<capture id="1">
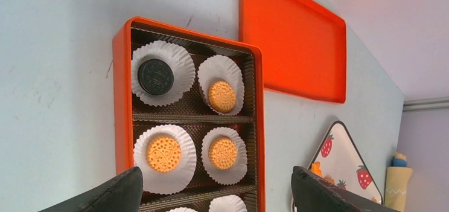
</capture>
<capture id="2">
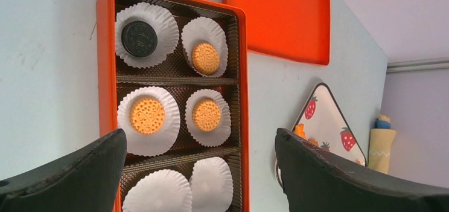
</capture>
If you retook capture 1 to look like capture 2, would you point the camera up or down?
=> down
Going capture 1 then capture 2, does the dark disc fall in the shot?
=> no
